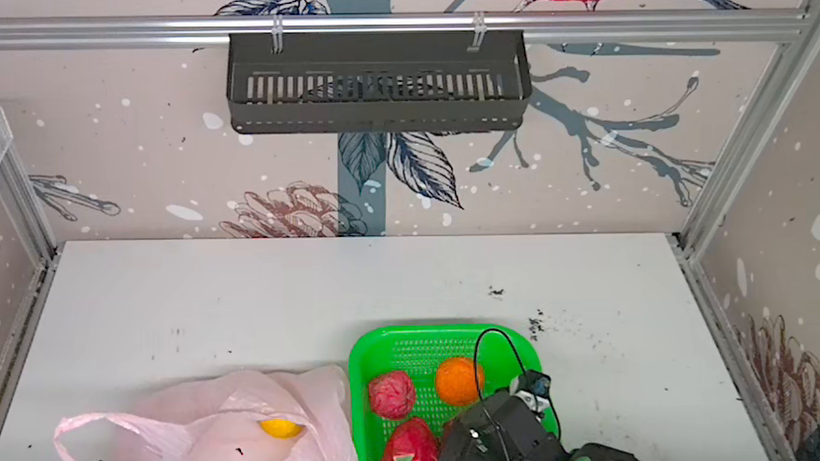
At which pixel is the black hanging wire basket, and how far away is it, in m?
(315, 82), 1.103 m
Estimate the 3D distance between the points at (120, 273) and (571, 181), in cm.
82.8
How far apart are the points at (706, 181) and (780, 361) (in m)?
0.344
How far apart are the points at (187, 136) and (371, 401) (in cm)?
54.0
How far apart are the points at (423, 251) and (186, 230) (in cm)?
44.5
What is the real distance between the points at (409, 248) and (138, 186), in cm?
50.1
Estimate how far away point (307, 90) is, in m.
1.100
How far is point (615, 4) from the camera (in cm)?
96.5
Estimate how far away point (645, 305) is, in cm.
116.6
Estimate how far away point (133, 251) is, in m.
1.252
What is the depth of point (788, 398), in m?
1.024
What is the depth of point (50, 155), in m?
1.144
